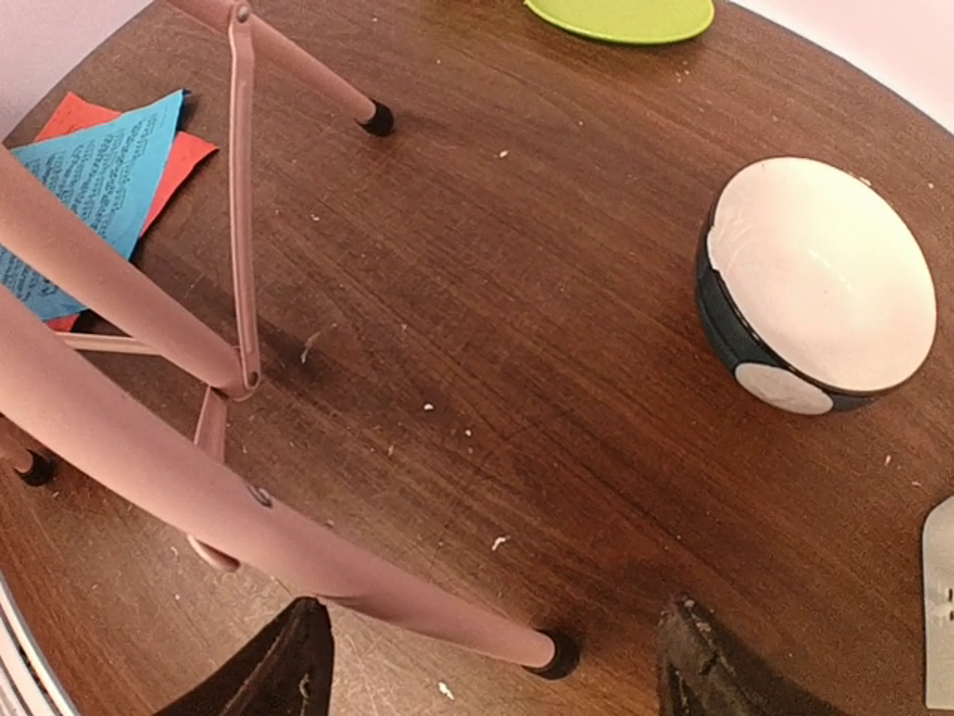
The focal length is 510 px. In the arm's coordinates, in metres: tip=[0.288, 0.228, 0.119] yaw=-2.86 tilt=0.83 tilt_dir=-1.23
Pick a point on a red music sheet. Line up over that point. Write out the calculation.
Red music sheet: pixel (184, 163)
Going straight down, the gripper lands at: (512, 595)
Offset right in the picture ≈ -0.219 m
Offset up in the picture ≈ 0.259 m
Picture right, in the arm's axes = (cos(yaw), sin(yaw)) = (cos(-2.86), sin(-2.86)) = (-0.961, -0.278)
Picture up, in the arm's axes = (-sin(yaw), cos(yaw)) = (0.278, -0.961)
Move = offset right * picture right + offset up * picture up = -0.219 * (-0.961, -0.278) + 0.259 * (0.278, -0.961) = (0.282, -0.188) m
Target = tip + move = (0.288, 0.228) + (0.282, -0.188) = (0.570, 0.040) m
Distance to move = sqrt(0.282^2 + (-0.188)^2) = 0.339 m
Already lined up (within 0.02 m)? 0.339 >= 0.02, so no
